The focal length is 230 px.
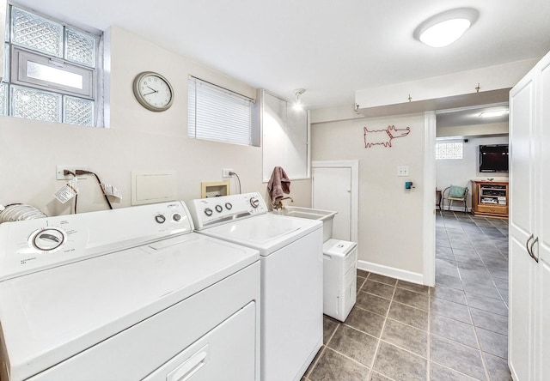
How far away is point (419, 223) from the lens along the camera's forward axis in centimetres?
275

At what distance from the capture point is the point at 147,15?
1366 millimetres

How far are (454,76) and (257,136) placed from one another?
1.94 m

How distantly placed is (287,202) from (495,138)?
7.39 m

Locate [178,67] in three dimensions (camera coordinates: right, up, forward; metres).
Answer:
(-0.75, 0.96, 1.80)

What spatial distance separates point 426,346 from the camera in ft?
5.81

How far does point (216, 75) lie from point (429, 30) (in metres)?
1.63

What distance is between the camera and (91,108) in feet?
4.97

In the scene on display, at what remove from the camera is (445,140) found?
23.7 ft

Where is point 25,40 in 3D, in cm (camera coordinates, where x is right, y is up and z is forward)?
(-138, 83, 128)

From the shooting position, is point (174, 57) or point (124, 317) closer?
point (124, 317)

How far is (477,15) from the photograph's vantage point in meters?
1.34

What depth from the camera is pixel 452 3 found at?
1.26 meters

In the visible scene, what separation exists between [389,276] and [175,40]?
131 inches

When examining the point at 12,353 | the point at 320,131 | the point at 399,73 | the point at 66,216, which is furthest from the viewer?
the point at 320,131

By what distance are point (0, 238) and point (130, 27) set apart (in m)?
1.35

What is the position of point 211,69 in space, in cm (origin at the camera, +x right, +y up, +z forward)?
(-56, 107, 205)

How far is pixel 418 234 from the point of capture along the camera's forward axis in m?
2.77

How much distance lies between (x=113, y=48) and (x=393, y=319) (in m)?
2.99

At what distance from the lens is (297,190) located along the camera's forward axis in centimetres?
321

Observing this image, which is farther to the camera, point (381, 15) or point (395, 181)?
point (395, 181)

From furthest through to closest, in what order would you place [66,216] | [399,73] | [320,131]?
[320,131]
[399,73]
[66,216]
